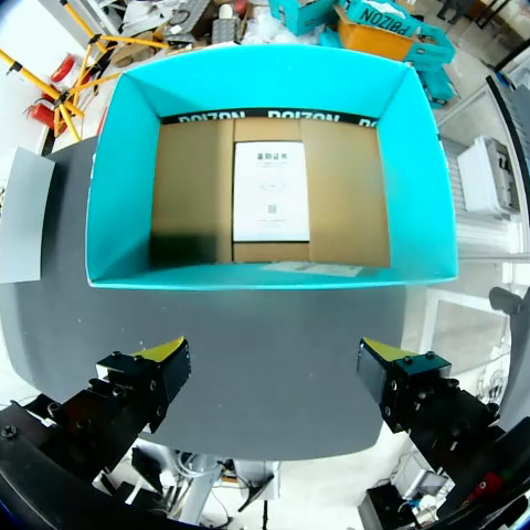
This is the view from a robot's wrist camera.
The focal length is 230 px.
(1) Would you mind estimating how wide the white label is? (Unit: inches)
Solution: About 4.5 inches across.
